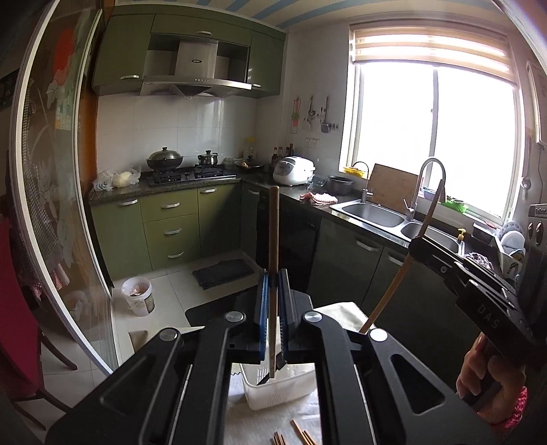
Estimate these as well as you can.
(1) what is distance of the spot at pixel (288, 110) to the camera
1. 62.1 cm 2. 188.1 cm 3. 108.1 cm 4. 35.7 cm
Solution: 2.
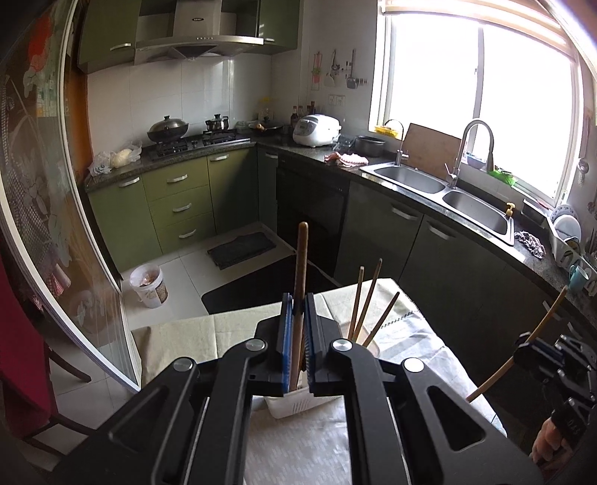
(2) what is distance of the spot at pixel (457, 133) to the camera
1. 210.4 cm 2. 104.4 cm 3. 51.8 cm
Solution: 2.
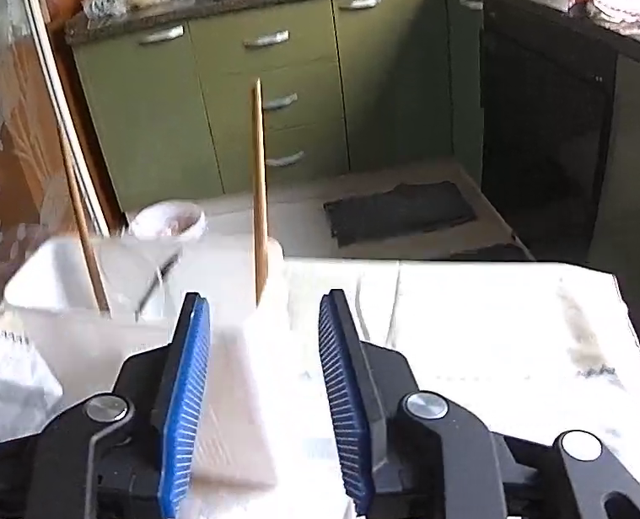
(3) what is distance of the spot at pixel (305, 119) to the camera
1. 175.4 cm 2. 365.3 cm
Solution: 1.
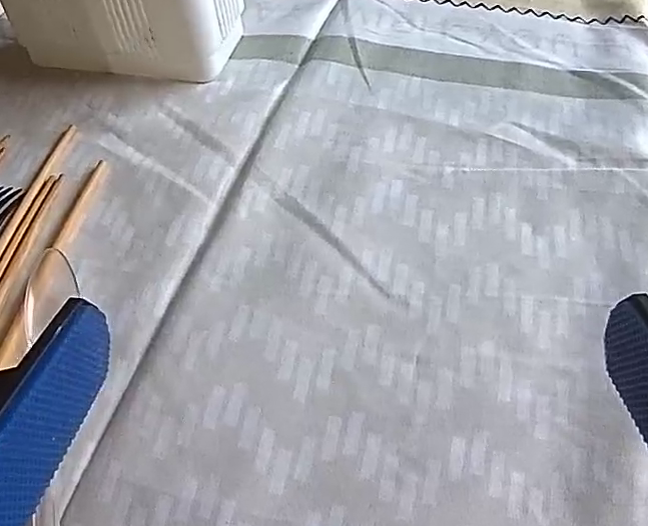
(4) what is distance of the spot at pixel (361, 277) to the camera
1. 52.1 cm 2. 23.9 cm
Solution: 2.
